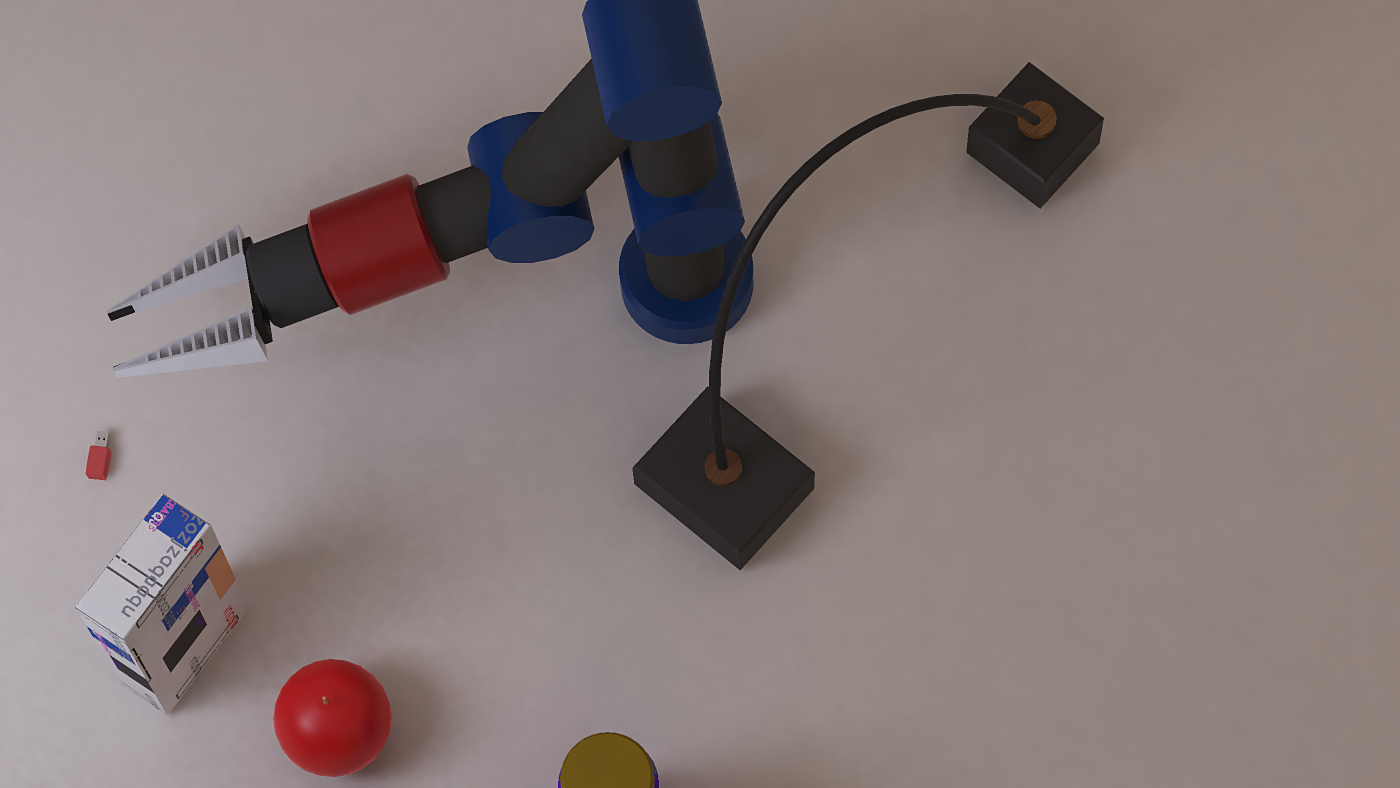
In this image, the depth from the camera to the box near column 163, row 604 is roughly 2.32 metres.
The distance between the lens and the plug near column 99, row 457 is 2.51 metres.
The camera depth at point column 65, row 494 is 2.51 metres.
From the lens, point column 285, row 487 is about 2.51 metres away.
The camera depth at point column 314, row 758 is 2.39 metres.
